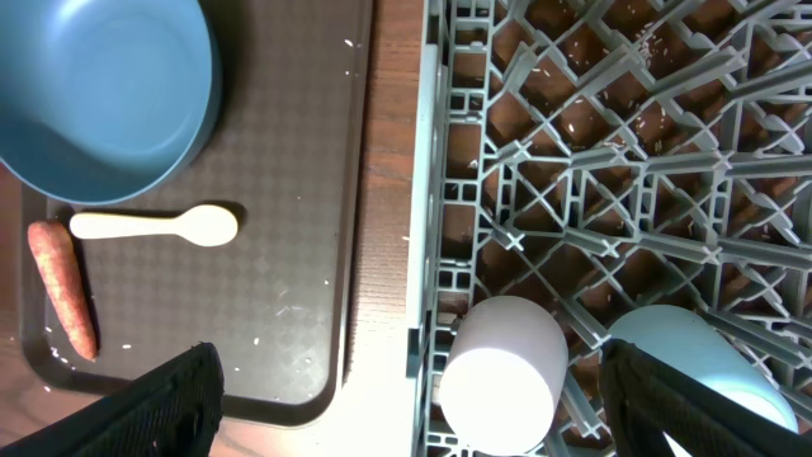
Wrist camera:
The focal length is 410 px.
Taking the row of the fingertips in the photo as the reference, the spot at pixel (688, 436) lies below it.
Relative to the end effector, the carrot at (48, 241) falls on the left.
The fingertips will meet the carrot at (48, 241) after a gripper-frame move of 298 mm left, 83 mm down and 232 mm forward.
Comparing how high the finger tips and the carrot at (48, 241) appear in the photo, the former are lower.
